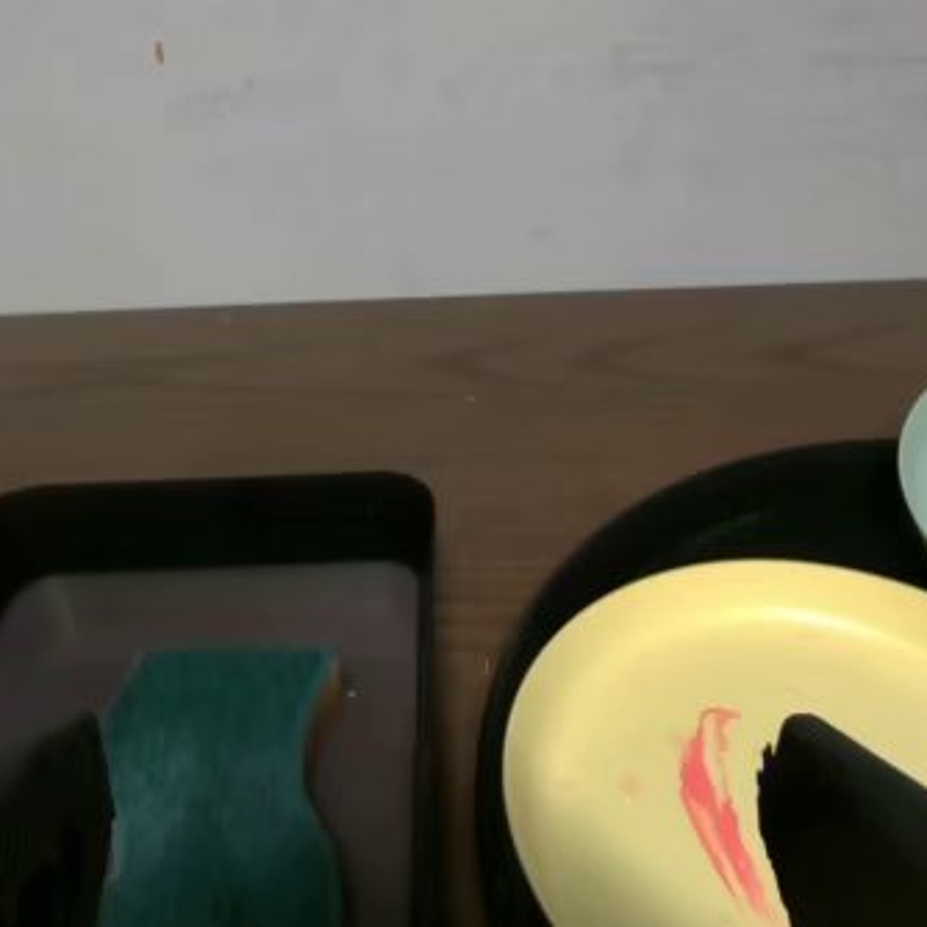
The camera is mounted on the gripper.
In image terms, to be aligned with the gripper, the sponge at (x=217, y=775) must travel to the right.
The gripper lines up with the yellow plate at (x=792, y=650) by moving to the right.
